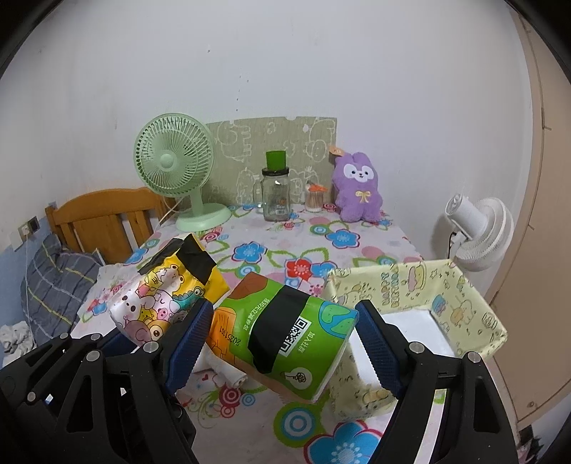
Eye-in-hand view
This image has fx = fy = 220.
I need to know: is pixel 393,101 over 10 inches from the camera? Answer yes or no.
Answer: Yes
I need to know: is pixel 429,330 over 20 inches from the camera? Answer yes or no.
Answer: No
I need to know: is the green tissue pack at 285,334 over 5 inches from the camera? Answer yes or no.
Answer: No
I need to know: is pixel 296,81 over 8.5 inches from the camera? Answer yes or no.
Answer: Yes
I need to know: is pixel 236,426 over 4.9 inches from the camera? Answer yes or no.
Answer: Yes
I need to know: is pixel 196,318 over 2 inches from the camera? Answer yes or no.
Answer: Yes
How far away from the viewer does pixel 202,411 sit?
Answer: Its depth is about 7.4 inches.
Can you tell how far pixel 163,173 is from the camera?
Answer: It's 17.4 inches away.
